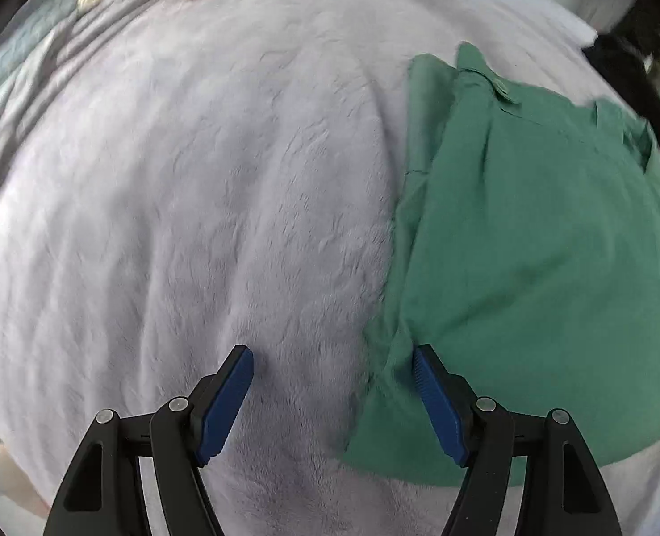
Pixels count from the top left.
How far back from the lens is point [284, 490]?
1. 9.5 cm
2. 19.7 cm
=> 1
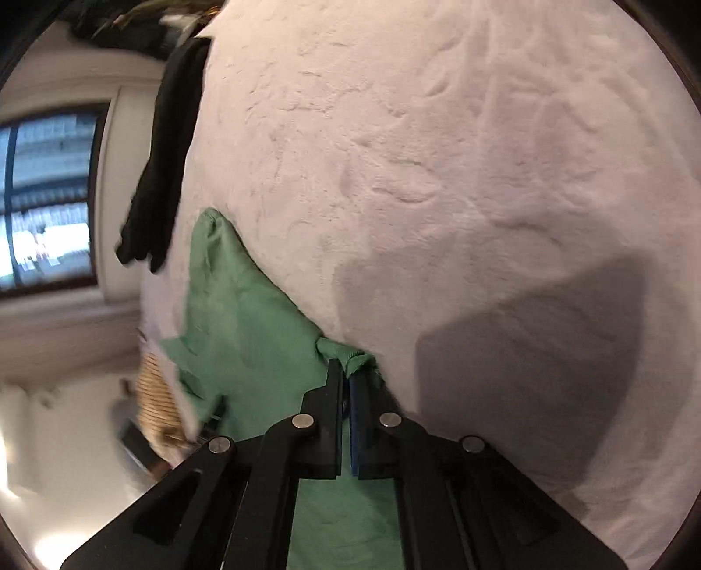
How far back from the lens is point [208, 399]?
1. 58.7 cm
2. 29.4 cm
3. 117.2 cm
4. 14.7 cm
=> 2
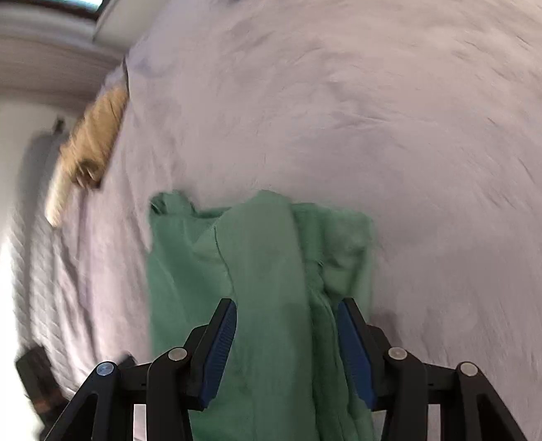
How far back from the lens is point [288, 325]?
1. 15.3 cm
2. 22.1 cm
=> 1
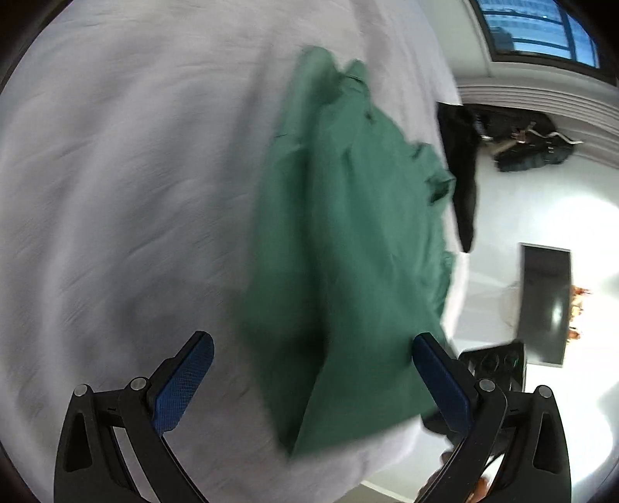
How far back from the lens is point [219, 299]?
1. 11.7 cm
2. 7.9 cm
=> 1
